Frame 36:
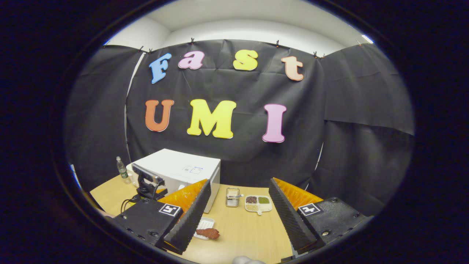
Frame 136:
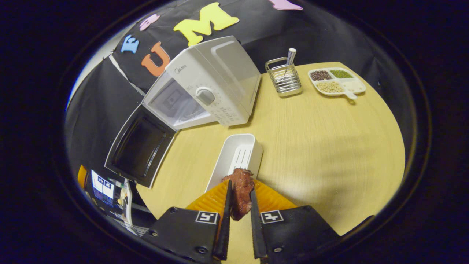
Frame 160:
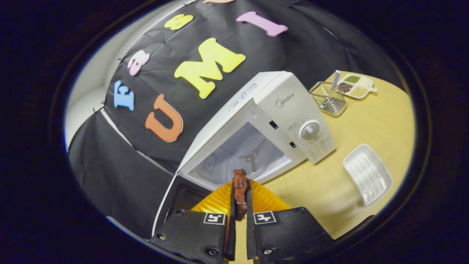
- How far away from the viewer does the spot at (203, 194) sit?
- 30.4 cm.
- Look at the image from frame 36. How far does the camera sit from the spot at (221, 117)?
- 85.2 cm.
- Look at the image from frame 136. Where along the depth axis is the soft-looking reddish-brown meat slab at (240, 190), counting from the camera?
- 11.2 cm.
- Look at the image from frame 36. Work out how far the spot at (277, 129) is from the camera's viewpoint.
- 81.7 cm.
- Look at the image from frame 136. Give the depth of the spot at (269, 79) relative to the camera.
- 38.9 cm.
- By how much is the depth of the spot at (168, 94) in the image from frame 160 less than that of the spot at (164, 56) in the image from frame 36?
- 12.7 cm.
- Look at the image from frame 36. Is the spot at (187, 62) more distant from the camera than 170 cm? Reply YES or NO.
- NO.
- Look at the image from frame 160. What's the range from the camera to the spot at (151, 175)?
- 60.4 cm.
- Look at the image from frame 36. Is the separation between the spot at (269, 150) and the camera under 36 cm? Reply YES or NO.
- NO.
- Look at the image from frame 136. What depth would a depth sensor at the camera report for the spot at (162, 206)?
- 26.4 cm.
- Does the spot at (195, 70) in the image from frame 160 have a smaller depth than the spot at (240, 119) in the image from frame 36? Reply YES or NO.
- YES.
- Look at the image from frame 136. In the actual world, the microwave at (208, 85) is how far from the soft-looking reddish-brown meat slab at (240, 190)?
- 20.0 cm.
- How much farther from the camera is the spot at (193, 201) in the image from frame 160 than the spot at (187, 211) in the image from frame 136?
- 20.1 cm.
